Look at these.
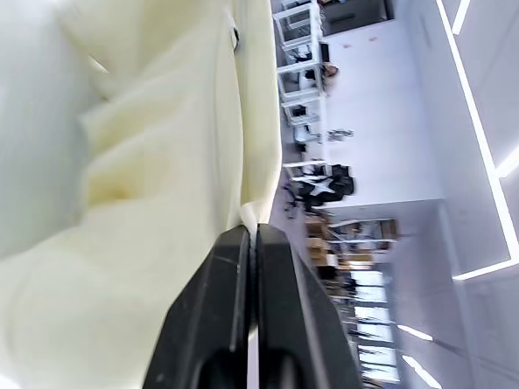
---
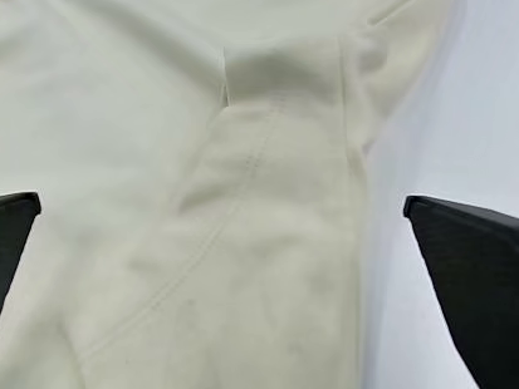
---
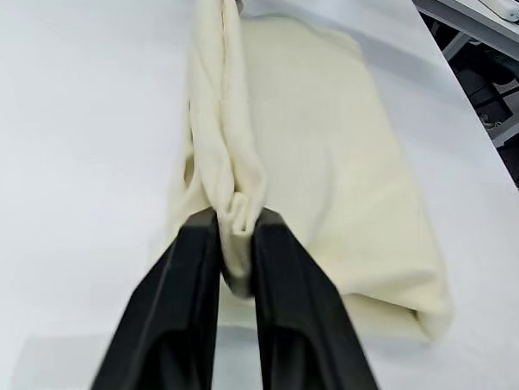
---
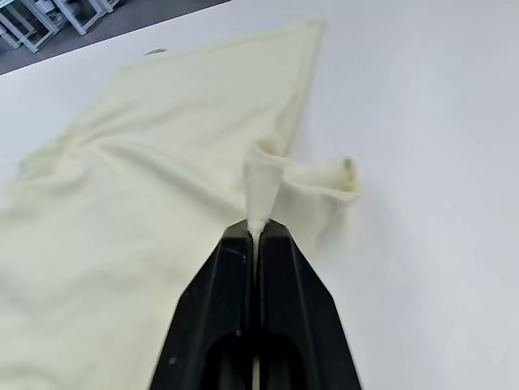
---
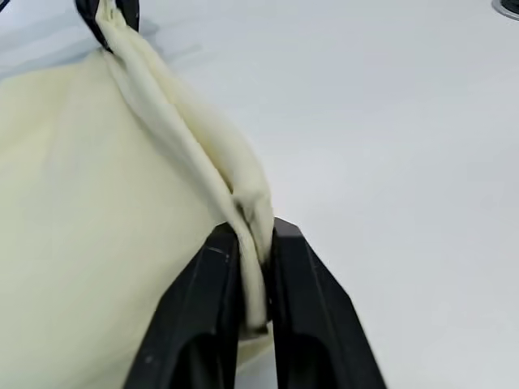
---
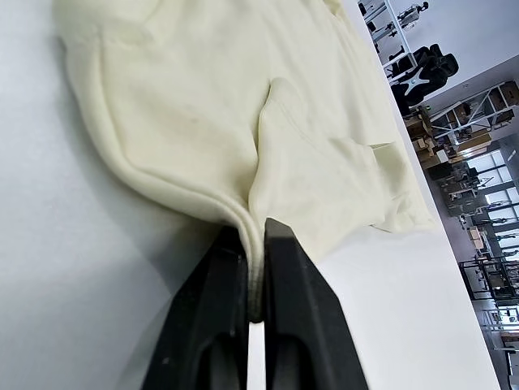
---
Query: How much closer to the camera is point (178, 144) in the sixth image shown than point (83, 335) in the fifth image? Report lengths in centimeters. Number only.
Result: 2.3
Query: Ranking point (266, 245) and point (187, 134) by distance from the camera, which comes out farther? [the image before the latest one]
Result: point (187, 134)
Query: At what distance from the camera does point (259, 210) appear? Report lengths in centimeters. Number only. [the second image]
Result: 13.6
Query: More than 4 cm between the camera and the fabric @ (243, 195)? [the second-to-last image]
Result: yes
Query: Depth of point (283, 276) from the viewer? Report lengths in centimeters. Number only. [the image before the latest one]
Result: 6.3
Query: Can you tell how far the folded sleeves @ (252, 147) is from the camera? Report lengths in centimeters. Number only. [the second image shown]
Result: 14.3
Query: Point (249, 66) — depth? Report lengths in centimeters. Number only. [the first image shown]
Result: 11.6
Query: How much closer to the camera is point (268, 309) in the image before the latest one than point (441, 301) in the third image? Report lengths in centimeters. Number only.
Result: 5.9
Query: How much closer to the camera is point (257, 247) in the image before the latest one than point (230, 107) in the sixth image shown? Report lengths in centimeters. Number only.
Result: 3.1
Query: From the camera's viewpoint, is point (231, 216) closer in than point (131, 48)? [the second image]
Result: yes
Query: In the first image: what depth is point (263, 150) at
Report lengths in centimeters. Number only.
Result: 10.5
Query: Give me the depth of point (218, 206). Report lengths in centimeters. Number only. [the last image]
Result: 7.4
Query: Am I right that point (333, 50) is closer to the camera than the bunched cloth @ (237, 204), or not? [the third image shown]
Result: no
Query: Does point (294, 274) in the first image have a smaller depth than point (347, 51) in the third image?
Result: yes
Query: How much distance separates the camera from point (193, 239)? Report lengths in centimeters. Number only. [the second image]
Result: 13.7
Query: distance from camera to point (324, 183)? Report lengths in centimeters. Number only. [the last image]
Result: 14.7
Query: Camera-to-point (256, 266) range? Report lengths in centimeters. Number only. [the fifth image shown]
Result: 7.4
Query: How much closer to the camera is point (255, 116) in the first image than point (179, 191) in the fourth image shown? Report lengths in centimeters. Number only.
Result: 8.9
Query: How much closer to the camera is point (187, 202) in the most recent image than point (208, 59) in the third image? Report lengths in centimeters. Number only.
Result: 8.6
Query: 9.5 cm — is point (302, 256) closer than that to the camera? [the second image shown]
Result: no
